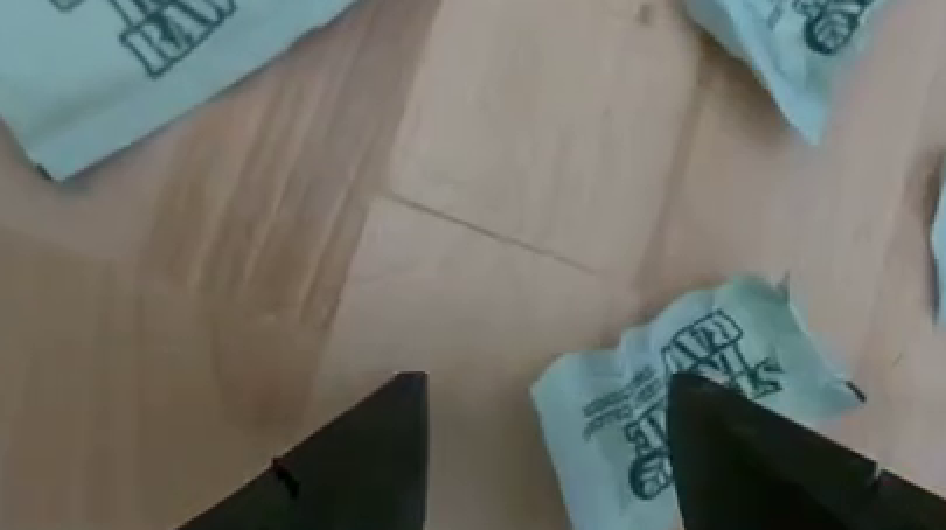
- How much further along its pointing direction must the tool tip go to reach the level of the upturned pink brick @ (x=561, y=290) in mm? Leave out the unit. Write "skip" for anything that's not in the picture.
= skip
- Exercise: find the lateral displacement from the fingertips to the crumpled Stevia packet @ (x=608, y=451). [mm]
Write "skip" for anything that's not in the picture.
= right by 12
